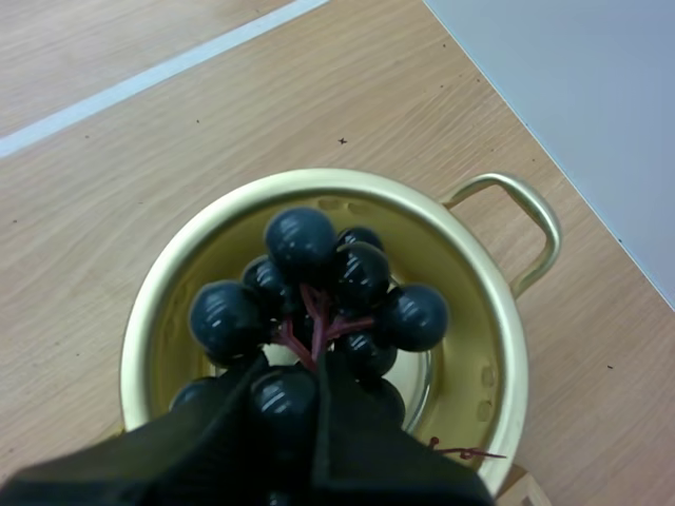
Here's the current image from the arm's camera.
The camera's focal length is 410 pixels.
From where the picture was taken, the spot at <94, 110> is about 25.6 centimeters away.
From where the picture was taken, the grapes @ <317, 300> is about 12.6 centimeters away.
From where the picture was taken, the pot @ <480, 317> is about 18.2 centimeters away.
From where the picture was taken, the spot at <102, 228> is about 23.9 centimeters away.
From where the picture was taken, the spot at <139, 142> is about 25.4 centimeters away.
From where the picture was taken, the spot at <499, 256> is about 25.7 centimeters away.
